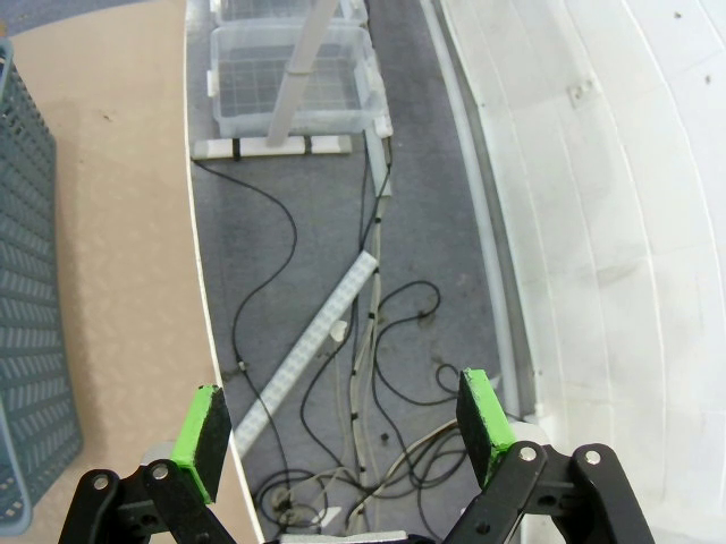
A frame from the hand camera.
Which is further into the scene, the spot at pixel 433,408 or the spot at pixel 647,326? spot at pixel 433,408
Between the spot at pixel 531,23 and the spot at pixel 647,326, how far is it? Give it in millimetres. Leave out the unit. 986
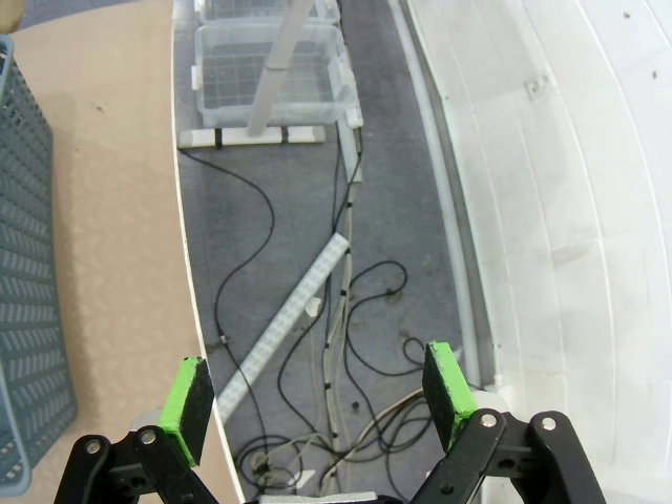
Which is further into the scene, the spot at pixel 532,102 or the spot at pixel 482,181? spot at pixel 482,181
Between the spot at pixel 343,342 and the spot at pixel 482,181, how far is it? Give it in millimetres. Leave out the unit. 750
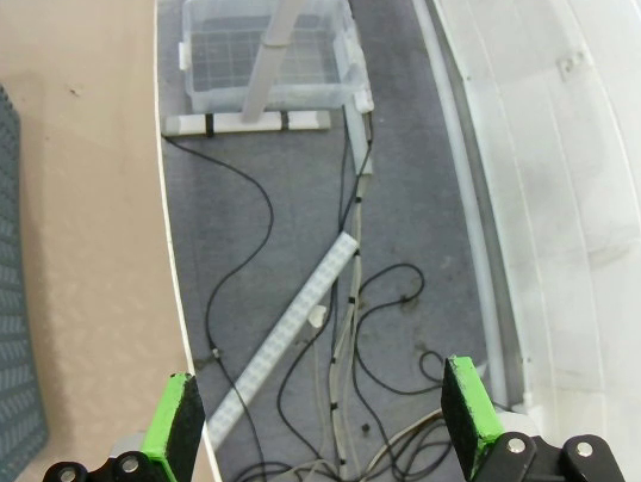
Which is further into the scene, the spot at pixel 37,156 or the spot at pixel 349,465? spot at pixel 349,465
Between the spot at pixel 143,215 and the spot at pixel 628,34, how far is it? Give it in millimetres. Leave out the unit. 1092
